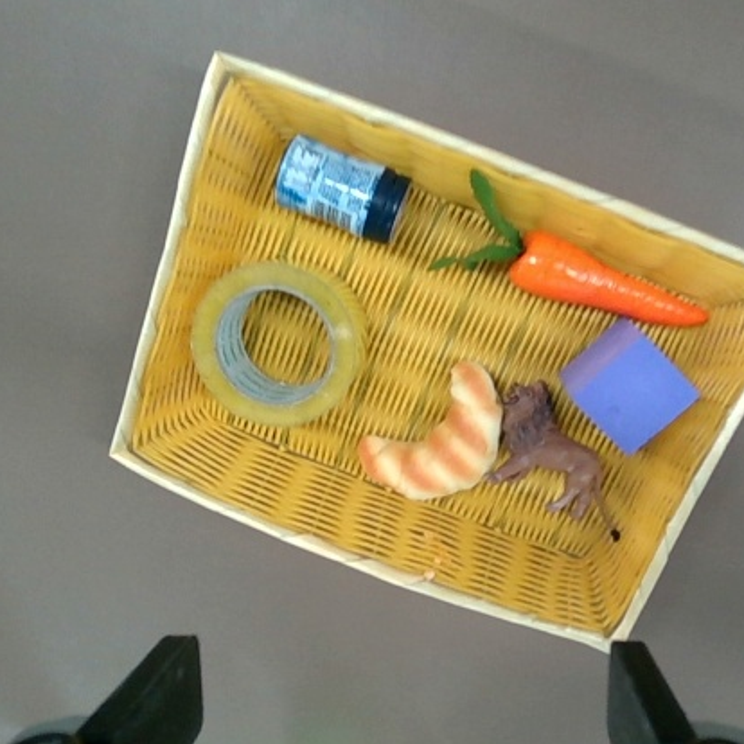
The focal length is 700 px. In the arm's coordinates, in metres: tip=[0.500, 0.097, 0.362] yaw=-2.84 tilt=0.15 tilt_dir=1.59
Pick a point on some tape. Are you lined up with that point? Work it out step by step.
Tape: at (263, 399)
Spot straight below the gripper: (457, 359)
Error right in the picture ≈ -0.133 m
Error up in the picture ≈ -0.019 m
Picture right, in the arm's axes = (cos(yaw), sin(yaw)) = (cos(-2.84), sin(-2.84)) = (-0.955, -0.297)
Picture up, in the arm's axes = (-sin(yaw), cos(yaw)) = (0.297, -0.955)
Move = error right × picture right + error up × picture up = -0.133 × (-0.955, -0.297) + (-0.019) × (0.297, -0.955) = (0.121, 0.058) m
Target = tip + move = (0.500, 0.097) + (0.121, 0.058) = (0.621, 0.155) m
Length of the move = √(0.121² + 0.058²) = 0.134 m
Lined up (within 0.02 m)? 0.134 ≥ 0.02, so no
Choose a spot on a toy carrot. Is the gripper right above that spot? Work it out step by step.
Toy carrot: at (554, 270)
Spot straight below the gripper: (457, 359)
Error right in the picture ≈ 0.065 m
Error up in the picture ≈ 0.066 m
Picture right, in the arm's axes = (cos(yaw), sin(yaw)) = (cos(-2.84), sin(-2.84)) = (-0.955, -0.297)
Picture up, in the arm's axes = (-sin(yaw), cos(yaw)) = (0.297, -0.955)
Move = error right × picture right + error up × picture up = 0.065 × (-0.955, -0.297) + 0.066 × (0.297, -0.955) = (-0.042, -0.082) m
Target = tip + move = (0.500, 0.097) + (-0.042, -0.082) = (0.458, 0.015) m
Length of the move = √((-0.042)² + (-0.082)²) = 0.092 m
Lined up (within 0.02 m)? 0.092 ≥ 0.02, so no
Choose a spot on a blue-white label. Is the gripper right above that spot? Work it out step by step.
Blue-white label: at (322, 184)
Spot straight below the gripper: (457, 359)
Error right in the picture ≈ -0.082 m
Error up in the picture ≈ 0.122 m
Picture right, in the arm's axes = (cos(yaw), sin(yaw)) = (cos(-2.84), sin(-2.84)) = (-0.955, -0.297)
Picture up, in the arm's axes = (-sin(yaw), cos(yaw)) = (0.297, -0.955)
Move = error right × picture right + error up × picture up = -0.082 × (-0.955, -0.297) + 0.122 × (0.297, -0.955) = (0.115, -0.092) m
Target = tip + move = (0.500, 0.097) + (0.115, -0.092) = (0.615, 0.005) m
Length of the move = √(0.115² + (-0.092)²) = 0.147 m
Lined up (within 0.02 m)? 0.147 ≥ 0.02, so no
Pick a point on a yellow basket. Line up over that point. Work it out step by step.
Yellow basket: at (482, 549)
Spot straight below the gripper: (457, 359)
Error right in the picture ≈ 0.017 m
Error up in the picture ≈ -0.143 m
Picture right, in the arm's axes = (cos(yaw), sin(yaw)) = (cos(-2.84), sin(-2.84)) = (-0.955, -0.297)
Picture up, in the arm's axes = (-sin(yaw), cos(yaw)) = (0.297, -0.955)
Move = error right × picture right + error up × picture up = 0.017 × (-0.955, -0.297) + (-0.143) × (0.297, -0.955) = (-0.059, 0.132) m
Target = tip + move = (0.500, 0.097) + (-0.059, 0.132) = (0.441, 0.229) m
Length of the move = √((-0.059)² + 0.132²) = 0.145 m
Lined up to begin with (within 0.02 m)? 0.145 ≥ 0.02, so no
